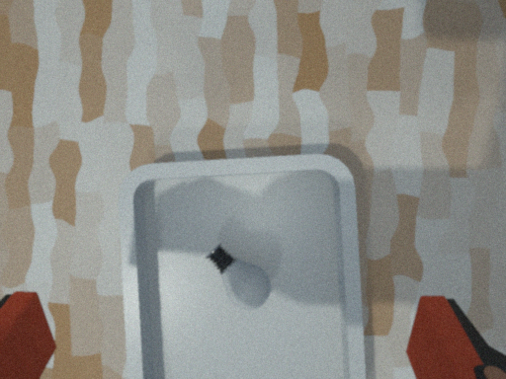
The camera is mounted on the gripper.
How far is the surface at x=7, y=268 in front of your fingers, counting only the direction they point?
around 8.6 cm
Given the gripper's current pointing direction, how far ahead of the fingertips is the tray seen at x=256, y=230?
around 9.4 cm
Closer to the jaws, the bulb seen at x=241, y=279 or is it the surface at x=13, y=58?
the bulb seen at x=241, y=279
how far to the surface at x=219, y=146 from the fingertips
around 11.9 cm
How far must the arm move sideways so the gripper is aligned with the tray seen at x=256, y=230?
right: 0.7 cm
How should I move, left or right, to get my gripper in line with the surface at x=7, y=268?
left
